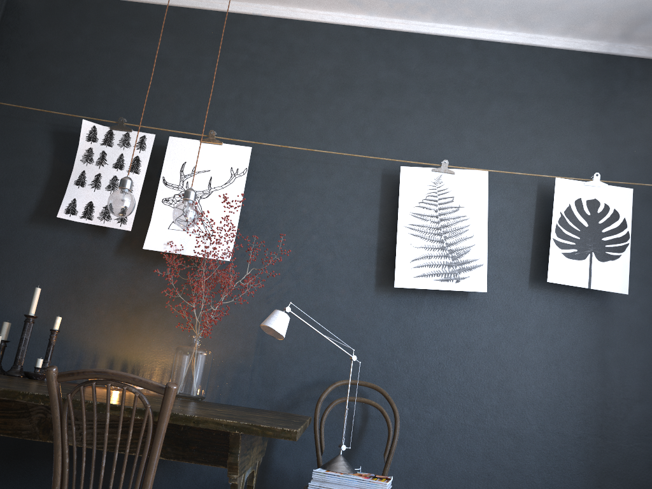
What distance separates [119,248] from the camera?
301cm

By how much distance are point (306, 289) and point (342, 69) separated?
51.4 inches

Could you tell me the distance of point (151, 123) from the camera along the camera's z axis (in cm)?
319

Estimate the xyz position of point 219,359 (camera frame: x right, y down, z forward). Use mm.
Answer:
(-541, 537, 2865)

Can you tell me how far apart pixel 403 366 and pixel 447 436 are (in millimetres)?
393

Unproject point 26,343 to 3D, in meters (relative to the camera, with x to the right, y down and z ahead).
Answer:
(-1.36, 0.41, 2.56)

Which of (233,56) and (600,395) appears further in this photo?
(233,56)

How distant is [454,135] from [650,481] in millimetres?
1992

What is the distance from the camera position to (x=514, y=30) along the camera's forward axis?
326 cm

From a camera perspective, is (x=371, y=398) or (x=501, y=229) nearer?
(x=371, y=398)

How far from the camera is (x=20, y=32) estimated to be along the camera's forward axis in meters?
3.34

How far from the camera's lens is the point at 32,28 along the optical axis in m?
3.35

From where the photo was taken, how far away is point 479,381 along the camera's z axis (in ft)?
9.27

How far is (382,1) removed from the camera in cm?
317

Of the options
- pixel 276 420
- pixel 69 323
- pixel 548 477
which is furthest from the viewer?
pixel 69 323

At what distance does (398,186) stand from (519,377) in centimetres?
117

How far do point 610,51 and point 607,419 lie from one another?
205 cm

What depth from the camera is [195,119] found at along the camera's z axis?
319 centimetres

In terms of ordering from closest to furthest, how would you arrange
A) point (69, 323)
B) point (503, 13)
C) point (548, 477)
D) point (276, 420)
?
point (276, 420) < point (548, 477) < point (69, 323) < point (503, 13)

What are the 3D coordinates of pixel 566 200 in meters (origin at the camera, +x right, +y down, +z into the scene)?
(1.25, -0.27, 2.94)

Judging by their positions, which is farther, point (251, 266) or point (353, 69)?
point (353, 69)

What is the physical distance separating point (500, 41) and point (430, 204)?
1.13 meters

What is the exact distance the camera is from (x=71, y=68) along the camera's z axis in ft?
10.8
